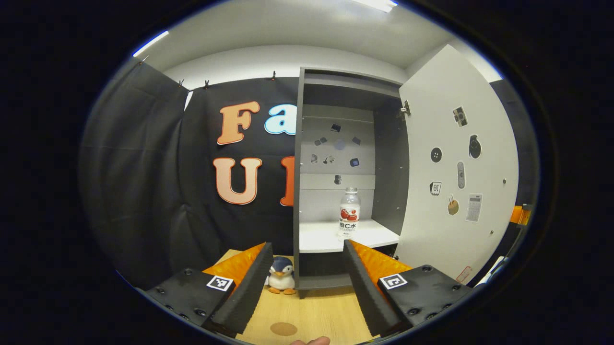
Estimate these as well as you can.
What's the camera depth reading for the spot at pixel 349,74? 0.379 metres
What's the camera depth reading for the spot at pixel 187,125? 0.750 metres
What's the camera depth reading for the spot at pixel 181,193? 0.711 metres
What's the camera depth reading for the spot at pixel 354,231? 0.433 metres
What's the camera depth reading for the spot at pixel 263,224? 0.805 metres
What's the camera depth reading for the spot at pixel 419,260? 0.279 metres
